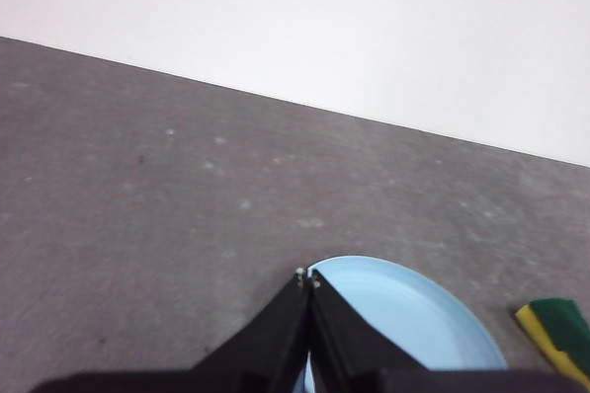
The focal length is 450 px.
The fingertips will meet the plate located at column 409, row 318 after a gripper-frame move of 9.8 cm to the right, 19.3 cm down and 25.0 cm forward.
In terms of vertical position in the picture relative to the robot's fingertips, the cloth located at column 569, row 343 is further down.
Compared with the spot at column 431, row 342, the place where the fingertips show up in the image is higher.
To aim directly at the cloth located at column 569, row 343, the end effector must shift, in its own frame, down.
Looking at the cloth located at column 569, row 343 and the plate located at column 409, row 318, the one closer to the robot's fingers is the plate.
